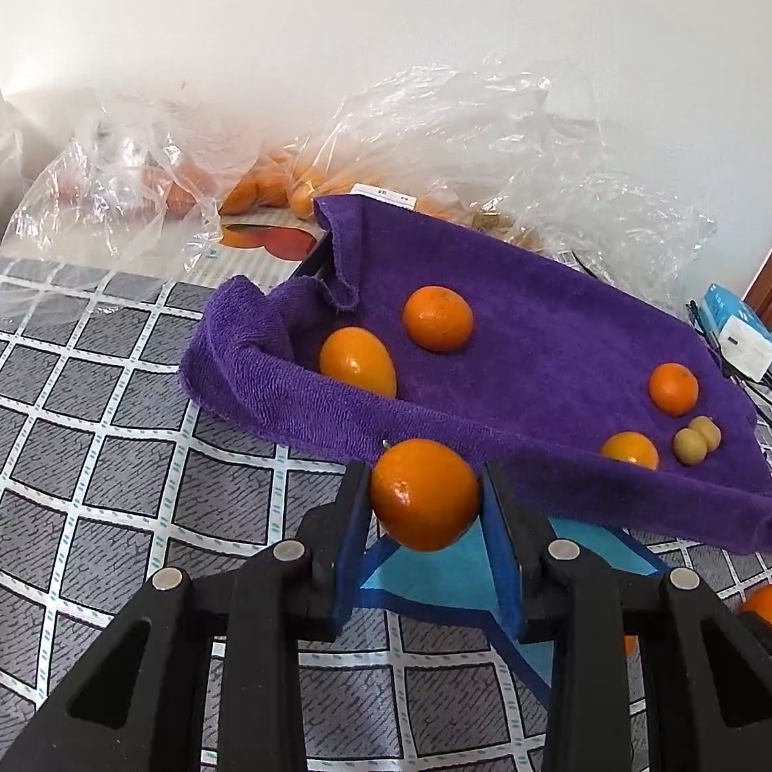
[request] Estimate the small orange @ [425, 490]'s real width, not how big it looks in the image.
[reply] Close to 0.030 m.
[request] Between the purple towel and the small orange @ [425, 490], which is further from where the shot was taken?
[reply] The purple towel is further away.
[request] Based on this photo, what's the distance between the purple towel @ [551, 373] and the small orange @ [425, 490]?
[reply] I get 0.175 m.
